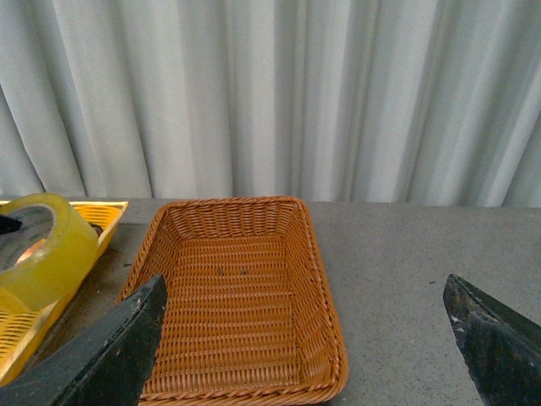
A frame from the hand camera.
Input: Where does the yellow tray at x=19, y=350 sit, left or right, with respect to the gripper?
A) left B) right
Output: A
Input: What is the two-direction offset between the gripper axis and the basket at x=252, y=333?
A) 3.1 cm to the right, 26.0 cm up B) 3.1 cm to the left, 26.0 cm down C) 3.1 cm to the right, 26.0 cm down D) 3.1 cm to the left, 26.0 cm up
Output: B
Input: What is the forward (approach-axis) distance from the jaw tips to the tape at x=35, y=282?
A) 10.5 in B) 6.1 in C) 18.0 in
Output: B
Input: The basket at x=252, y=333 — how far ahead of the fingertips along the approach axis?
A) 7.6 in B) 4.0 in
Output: A
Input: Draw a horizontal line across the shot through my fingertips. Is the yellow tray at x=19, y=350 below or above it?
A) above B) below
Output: B
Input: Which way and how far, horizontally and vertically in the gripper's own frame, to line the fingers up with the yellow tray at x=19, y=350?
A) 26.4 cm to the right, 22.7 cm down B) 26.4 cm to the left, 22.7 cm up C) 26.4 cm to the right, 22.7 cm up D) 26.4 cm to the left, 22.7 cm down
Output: D
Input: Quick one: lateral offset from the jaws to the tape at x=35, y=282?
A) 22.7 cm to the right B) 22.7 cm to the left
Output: B
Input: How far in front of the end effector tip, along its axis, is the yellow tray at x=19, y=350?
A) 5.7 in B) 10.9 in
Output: A
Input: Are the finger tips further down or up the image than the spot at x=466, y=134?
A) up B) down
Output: B
